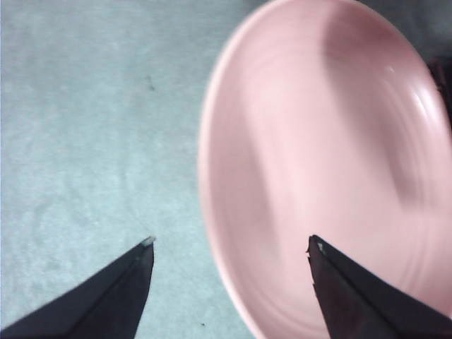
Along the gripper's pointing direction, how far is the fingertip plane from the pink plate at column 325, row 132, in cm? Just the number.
12.6
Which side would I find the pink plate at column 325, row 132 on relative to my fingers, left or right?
right
